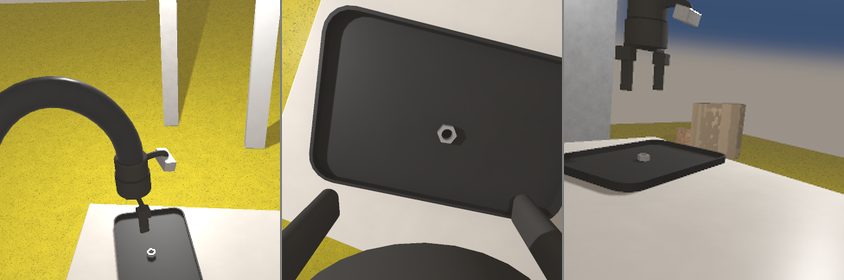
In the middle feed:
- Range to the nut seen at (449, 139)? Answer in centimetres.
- About 24.6 centimetres.
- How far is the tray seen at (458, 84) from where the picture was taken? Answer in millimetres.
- About 240 millimetres.
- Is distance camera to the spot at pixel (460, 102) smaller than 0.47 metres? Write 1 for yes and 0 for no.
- 1
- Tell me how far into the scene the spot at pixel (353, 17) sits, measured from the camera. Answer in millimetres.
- About 228 millimetres.
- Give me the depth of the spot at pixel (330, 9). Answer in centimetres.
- About 23.0 centimetres.
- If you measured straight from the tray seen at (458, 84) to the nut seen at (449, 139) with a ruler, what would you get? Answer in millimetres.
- About 61 millimetres.
